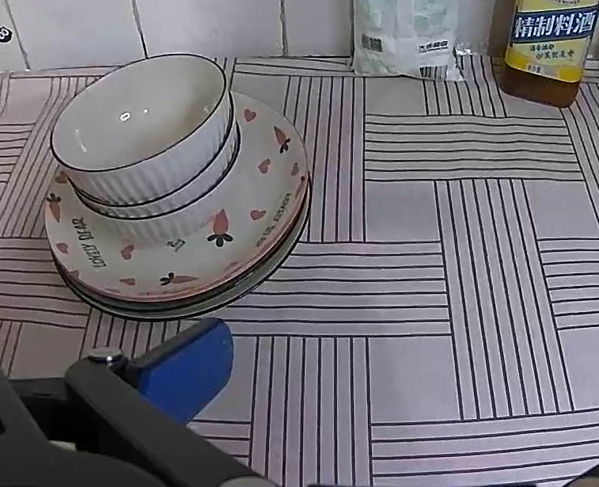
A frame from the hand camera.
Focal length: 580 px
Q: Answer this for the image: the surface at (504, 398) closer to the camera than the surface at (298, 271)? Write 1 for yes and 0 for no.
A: 1
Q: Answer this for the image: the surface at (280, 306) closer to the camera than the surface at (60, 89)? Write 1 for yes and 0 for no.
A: 1
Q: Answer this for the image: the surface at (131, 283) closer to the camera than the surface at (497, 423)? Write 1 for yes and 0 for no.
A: 0
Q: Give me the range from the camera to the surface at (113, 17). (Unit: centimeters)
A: about 55.5 centimetres
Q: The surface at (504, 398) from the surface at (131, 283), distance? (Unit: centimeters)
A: about 25.6 centimetres
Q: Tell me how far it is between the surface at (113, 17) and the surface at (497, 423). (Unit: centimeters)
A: about 50.5 centimetres
